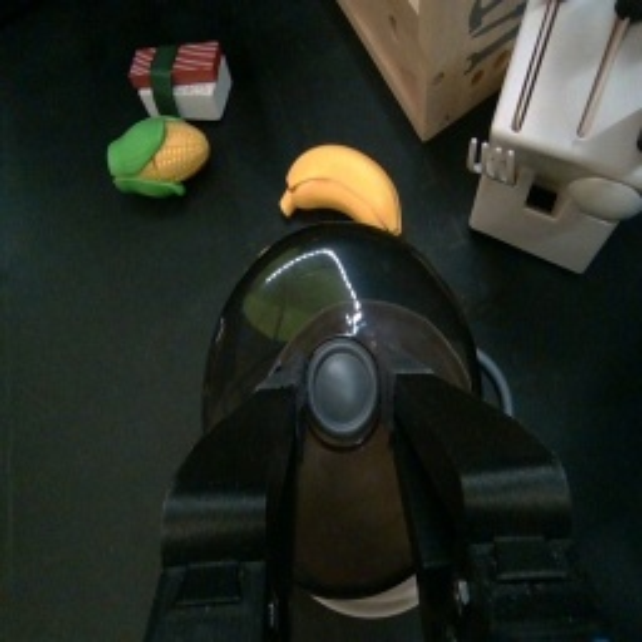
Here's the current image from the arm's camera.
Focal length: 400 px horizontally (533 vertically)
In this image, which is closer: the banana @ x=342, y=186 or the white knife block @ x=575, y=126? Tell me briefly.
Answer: The white knife block is closest.
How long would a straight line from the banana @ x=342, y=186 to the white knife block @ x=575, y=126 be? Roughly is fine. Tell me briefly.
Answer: It's about 16 cm.
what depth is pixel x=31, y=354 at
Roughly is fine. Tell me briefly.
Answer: The camera is 35 cm from pixel x=31, y=354.
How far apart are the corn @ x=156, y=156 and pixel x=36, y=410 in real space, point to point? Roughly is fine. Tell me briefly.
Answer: That's roughly 19 cm.
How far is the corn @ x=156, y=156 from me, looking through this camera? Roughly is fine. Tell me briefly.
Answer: Somewhere near 33 cm.
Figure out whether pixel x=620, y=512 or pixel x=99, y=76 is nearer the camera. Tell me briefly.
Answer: Pixel x=620, y=512 is the nearer one.
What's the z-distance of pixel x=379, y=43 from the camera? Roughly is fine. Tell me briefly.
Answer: Close to 34 cm.
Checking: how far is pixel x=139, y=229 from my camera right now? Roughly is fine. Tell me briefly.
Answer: That's 36 cm.
